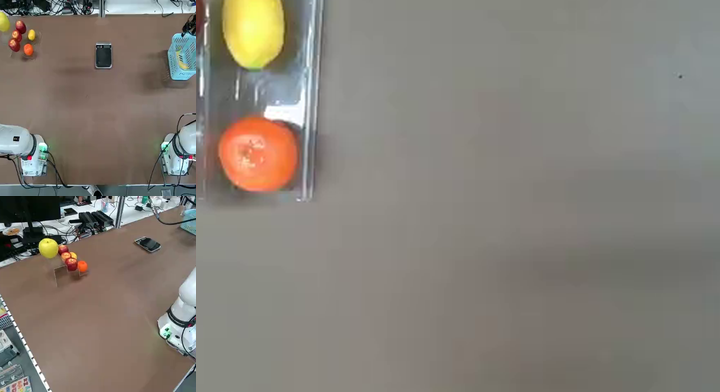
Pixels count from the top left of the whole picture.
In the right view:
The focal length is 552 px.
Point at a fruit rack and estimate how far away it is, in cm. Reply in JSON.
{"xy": [304, 84], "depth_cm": 58.2}
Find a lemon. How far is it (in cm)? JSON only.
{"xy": [253, 23], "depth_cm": 50.7}
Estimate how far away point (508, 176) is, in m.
0.599
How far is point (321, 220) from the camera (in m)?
0.610
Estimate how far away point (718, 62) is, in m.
0.573
